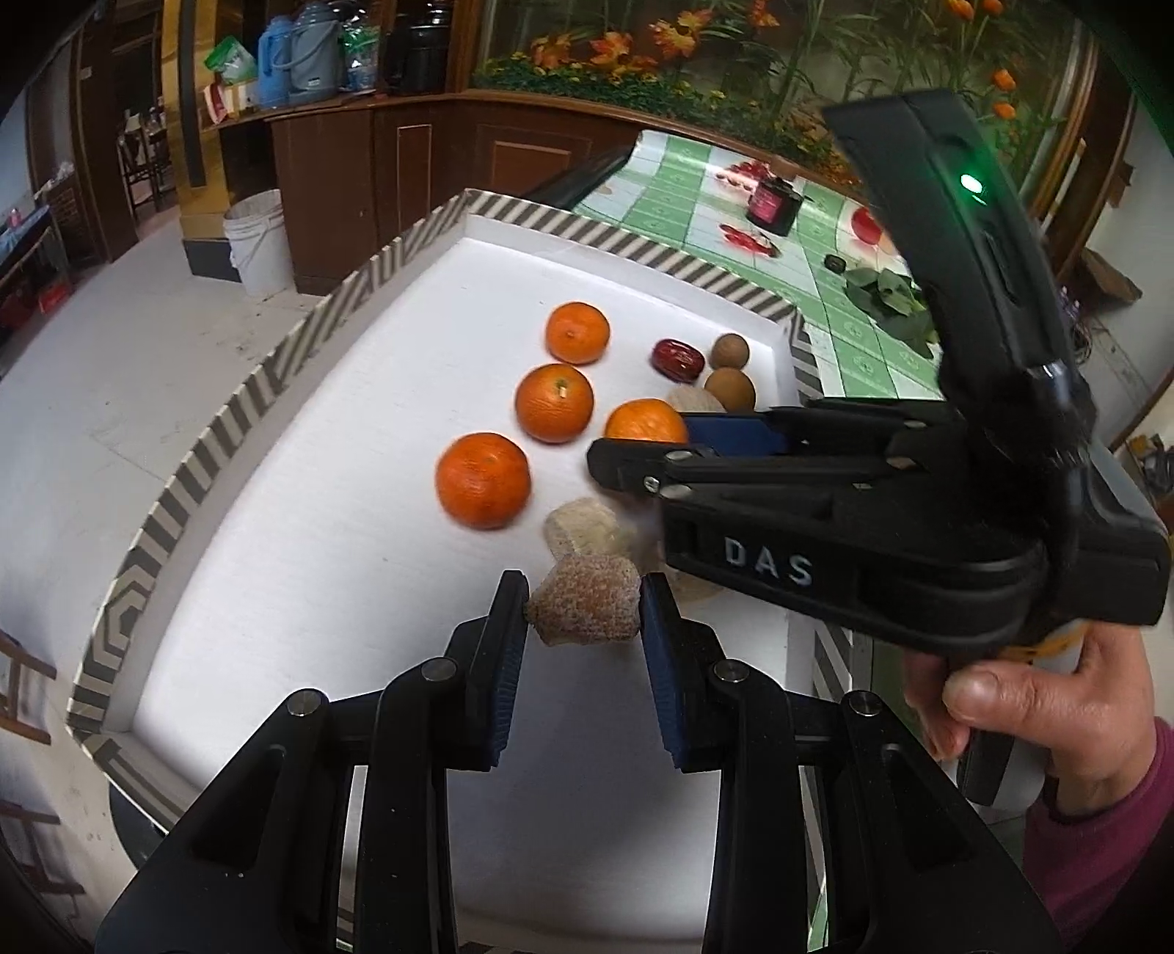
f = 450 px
**If I poke the left side of the red date near (x=674, y=359), as seen in the image, does it move closer to the orange near (x=483, y=475)?**
no

**With one ping from a sonar on the camera, would it pick up the echo off the brown rough chunk near (x=588, y=601) before the one off the red date near (x=674, y=359)?**
yes

**With left and right reversed by mistake, which of the orange near (x=483, y=475) or the red date near (x=674, y=359) would be picked as 'the one on the left'?**
the red date

